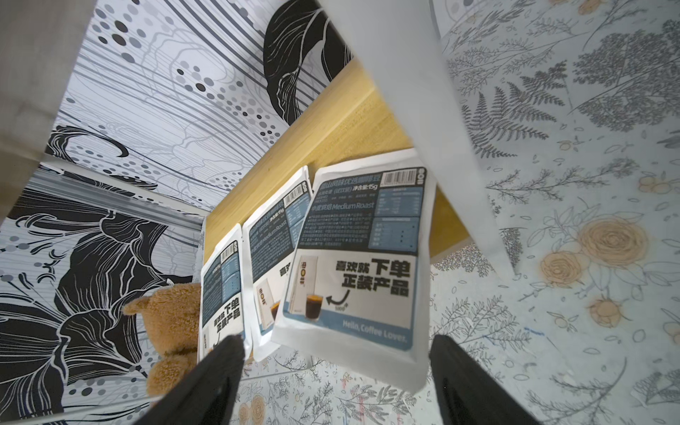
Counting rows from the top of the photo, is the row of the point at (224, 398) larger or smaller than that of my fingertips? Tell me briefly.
The row number is larger for the point at (224, 398).
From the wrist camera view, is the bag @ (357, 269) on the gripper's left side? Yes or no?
no
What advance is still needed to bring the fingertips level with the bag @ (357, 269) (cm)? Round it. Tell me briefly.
Around 5 cm to go.
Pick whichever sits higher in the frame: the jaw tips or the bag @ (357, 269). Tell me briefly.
In the frame, the bag @ (357, 269) appears higher than the jaw tips.
